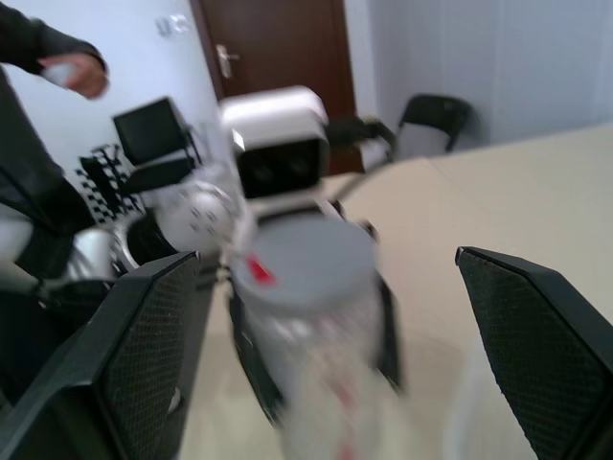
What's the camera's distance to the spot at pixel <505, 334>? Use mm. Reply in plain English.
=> Close to 80 millimeters.
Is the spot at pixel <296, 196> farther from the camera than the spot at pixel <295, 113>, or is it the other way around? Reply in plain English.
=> The spot at pixel <296, 196> is further.
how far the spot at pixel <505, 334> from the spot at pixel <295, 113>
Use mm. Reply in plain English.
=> ~116 millimeters
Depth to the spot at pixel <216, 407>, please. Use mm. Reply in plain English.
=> Maybe 323 millimeters.
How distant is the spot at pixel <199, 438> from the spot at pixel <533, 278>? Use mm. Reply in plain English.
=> approx 304 millimeters
